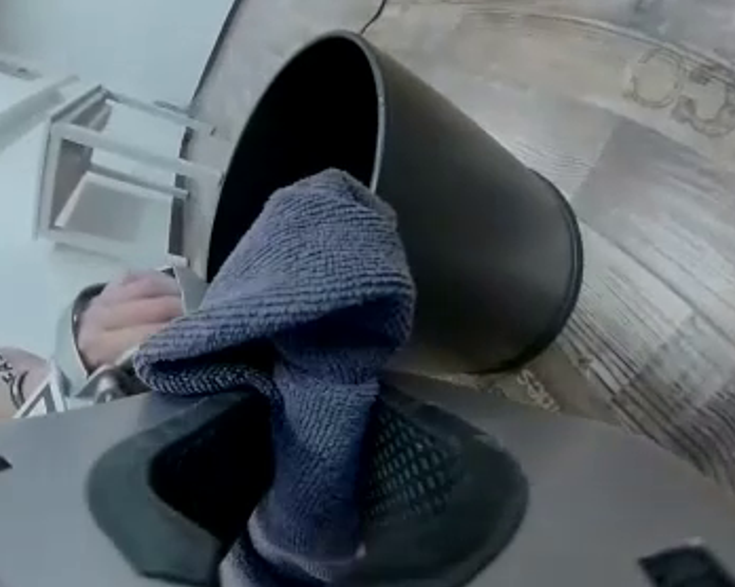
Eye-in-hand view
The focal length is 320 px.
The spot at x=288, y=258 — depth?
0.08 meters
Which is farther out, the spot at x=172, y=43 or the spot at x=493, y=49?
the spot at x=172, y=43
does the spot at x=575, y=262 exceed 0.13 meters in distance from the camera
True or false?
true
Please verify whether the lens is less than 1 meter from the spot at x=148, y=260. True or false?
false
